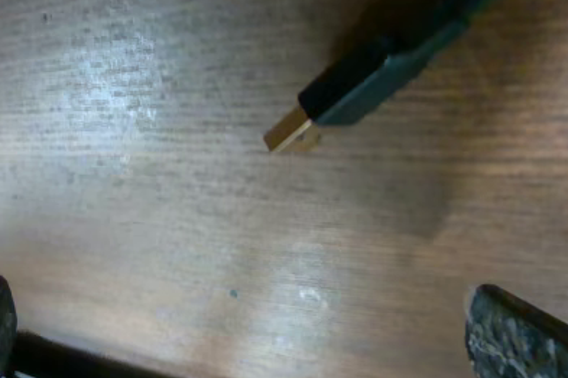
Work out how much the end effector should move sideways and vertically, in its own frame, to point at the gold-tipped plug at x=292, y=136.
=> right by 0.4 inches, up by 1.3 inches
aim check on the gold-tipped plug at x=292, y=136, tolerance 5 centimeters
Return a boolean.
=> true
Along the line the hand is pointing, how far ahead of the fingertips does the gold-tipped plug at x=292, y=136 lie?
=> 0.3 inches
